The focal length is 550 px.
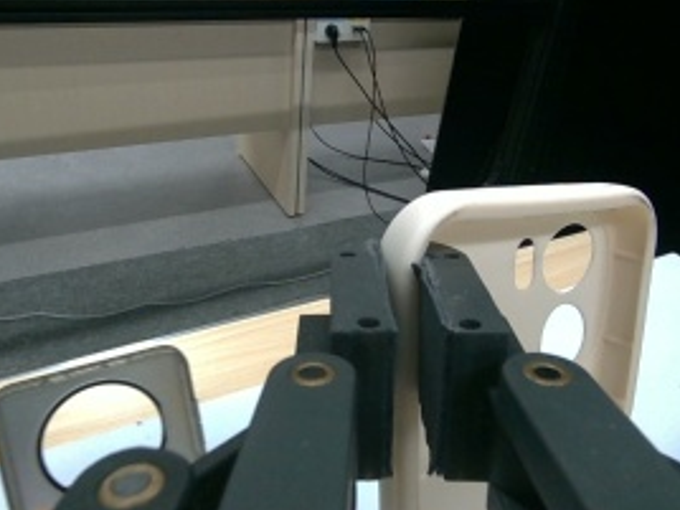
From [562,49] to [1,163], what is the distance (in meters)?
1.997

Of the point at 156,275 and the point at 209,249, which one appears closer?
the point at 156,275

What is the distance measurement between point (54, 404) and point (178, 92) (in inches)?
56.76

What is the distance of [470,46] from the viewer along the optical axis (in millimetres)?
1403

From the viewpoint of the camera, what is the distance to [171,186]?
205.4 centimetres

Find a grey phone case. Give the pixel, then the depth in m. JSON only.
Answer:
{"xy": [97, 432], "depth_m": 0.389}

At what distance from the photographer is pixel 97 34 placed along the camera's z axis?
1.361 metres

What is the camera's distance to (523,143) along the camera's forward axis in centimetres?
145.9

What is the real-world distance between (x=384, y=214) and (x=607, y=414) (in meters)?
1.930

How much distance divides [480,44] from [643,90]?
40.8cm

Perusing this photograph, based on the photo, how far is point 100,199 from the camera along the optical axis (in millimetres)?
1947

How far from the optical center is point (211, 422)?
39.3 centimetres

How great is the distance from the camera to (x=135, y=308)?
1.481 m

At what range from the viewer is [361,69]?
5.530 feet

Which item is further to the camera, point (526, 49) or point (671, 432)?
point (526, 49)

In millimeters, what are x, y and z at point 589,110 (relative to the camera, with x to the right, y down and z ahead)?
(615, -356, 1333)

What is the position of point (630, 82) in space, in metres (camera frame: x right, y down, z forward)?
(0.654, -0.389, 1.216)

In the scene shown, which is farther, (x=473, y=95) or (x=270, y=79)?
(x=270, y=79)
